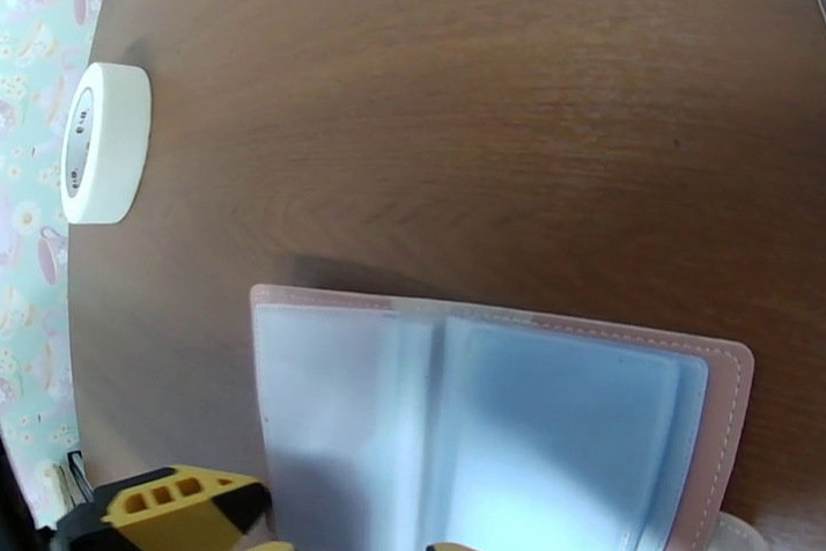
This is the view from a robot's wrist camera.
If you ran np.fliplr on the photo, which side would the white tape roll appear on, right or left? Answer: right
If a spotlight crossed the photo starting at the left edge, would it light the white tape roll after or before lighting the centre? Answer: before
